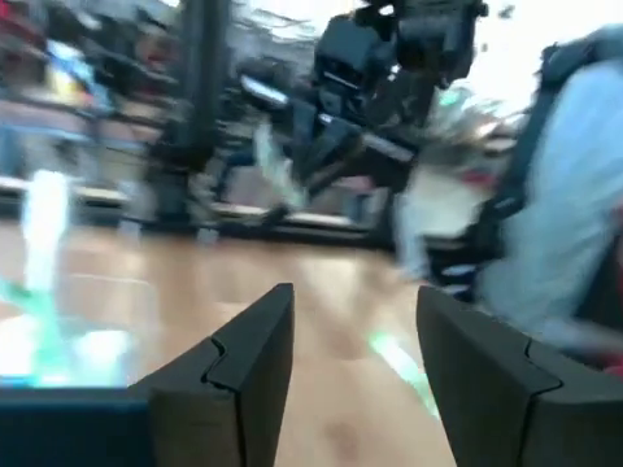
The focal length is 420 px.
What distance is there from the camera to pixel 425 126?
14.58 inches

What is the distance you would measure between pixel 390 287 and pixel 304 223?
20.2 cm

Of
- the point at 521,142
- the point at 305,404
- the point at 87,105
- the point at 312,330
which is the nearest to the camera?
the point at 305,404

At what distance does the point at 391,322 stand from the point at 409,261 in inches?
8.13

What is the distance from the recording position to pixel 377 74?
35.2 cm

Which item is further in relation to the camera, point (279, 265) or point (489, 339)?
point (279, 265)

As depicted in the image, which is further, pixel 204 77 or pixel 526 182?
pixel 526 182

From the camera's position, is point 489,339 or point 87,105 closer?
point 489,339

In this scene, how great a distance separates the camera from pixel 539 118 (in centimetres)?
74.7

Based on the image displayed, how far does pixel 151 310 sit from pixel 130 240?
0.622ft

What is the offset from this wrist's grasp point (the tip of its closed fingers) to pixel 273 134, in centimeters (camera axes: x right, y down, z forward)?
(-4.6, -10.9, 26.9)

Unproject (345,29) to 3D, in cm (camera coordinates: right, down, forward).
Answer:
(2.7, -16.3, 33.6)

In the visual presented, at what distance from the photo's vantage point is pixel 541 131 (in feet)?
2.477

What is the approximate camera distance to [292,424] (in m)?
0.324

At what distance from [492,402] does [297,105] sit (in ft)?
1.074

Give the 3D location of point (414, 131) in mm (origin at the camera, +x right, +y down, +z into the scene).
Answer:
(90, -89, 367)

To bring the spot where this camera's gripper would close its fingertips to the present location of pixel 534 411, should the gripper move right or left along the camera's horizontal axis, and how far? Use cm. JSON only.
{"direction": "right", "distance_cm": 1.9}

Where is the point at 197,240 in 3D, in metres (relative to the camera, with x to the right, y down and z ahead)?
(-0.172, 0.011, 0.638)

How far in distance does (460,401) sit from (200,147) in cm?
55.2

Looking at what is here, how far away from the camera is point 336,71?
0.344 meters

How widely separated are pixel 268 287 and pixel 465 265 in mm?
481

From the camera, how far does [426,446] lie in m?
0.330

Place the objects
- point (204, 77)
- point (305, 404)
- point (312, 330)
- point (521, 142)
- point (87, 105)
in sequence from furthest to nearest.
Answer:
point (87, 105), point (521, 142), point (204, 77), point (312, 330), point (305, 404)

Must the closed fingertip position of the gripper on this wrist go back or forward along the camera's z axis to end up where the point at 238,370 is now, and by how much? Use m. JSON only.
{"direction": "back", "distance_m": 0.045}

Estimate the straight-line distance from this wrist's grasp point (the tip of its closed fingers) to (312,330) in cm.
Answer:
36.4

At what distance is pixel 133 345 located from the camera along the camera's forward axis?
1.228ft

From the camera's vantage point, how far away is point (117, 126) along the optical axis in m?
1.545
